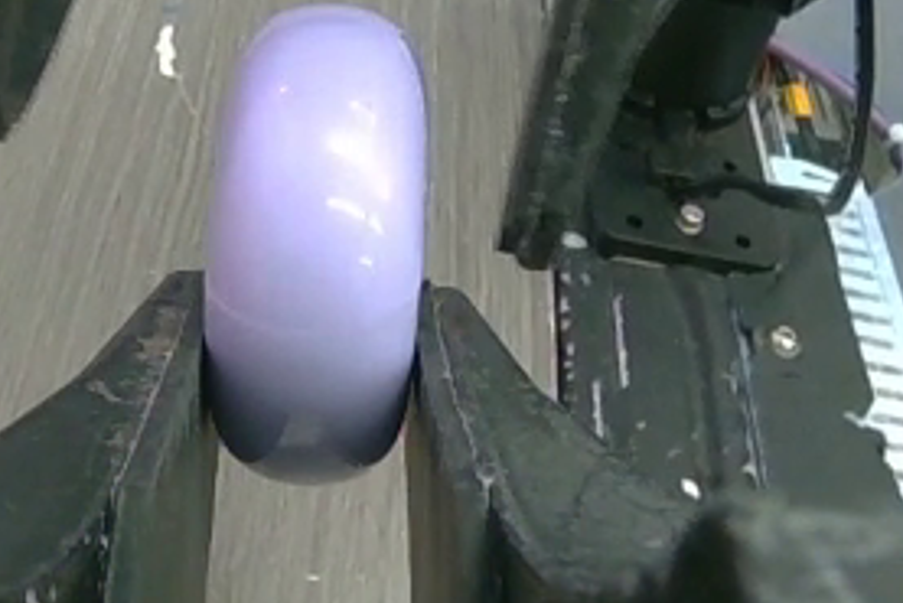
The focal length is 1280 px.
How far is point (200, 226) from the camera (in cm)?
43.0
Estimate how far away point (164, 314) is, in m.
0.13
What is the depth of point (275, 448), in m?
0.12
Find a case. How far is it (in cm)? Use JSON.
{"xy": [314, 187], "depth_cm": 11.6}
